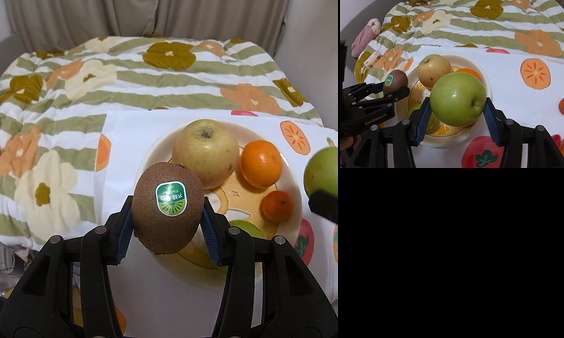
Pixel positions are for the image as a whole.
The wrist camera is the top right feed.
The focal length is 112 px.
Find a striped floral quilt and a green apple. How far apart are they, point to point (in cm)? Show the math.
Striped floral quilt: at (483, 23), depth ≈ 63.8 cm
Green apple: at (458, 98), depth ≈ 8.6 cm
Difference in the image plane ≈ 36.1 cm
Depth difference = 63.8 - 8.6 = 55.2 cm
Total distance = sqrt(difference in the image plane^2 + depth difference^2) = sqrt(36.1^2 + 55.2^2) = 66.0 cm
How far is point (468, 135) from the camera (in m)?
0.148
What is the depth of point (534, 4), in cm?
66.7
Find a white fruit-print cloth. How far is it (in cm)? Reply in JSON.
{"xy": [520, 101], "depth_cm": 18.5}
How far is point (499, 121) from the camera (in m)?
0.075
